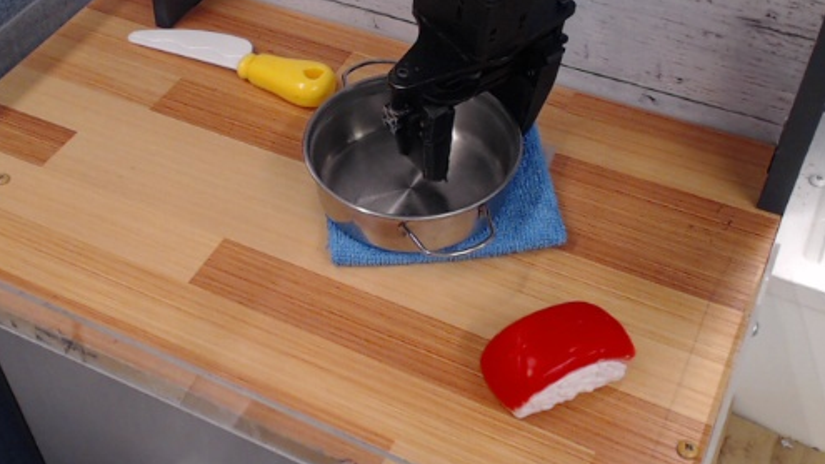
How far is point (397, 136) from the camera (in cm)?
46.8
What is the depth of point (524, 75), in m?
0.47
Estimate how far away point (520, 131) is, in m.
0.49
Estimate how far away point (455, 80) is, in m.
0.45
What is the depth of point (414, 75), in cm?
42.2
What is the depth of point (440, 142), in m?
0.45
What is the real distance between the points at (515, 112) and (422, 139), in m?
0.07
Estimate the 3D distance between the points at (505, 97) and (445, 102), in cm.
6.8
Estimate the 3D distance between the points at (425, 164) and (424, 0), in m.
0.07
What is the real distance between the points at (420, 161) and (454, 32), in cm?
6.6
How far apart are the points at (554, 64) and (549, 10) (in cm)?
2.4
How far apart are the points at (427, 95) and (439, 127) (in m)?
0.01
